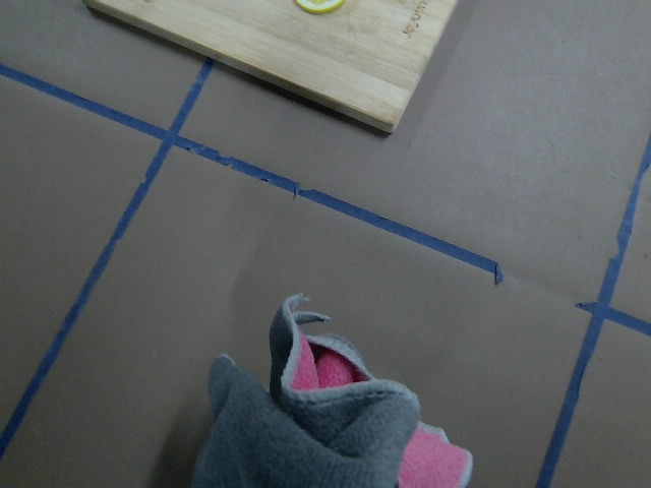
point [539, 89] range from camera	42.3 centimetres
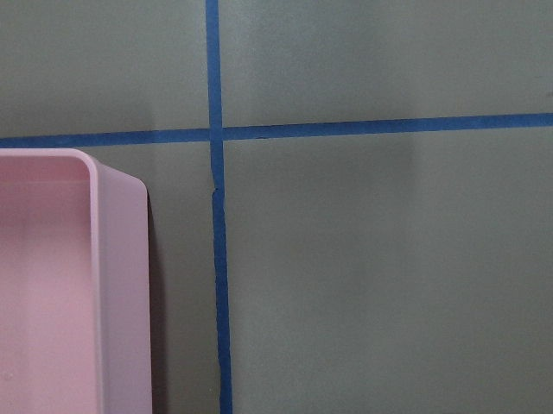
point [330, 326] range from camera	31.7 centimetres
